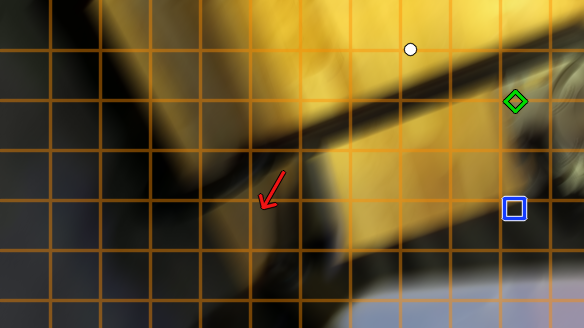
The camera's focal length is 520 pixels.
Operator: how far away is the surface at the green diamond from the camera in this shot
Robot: Approx. 47.0 centimeters
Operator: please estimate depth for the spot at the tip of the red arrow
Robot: Approx. 49.8 centimeters
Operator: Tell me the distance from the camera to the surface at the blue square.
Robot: Approx. 52.1 centimeters
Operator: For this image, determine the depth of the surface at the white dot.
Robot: Approx. 44.0 centimeters
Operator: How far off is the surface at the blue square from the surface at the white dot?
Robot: Approx. 19.8 centimeters
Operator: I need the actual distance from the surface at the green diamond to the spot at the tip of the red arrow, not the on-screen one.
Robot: Approx. 24.3 centimeters
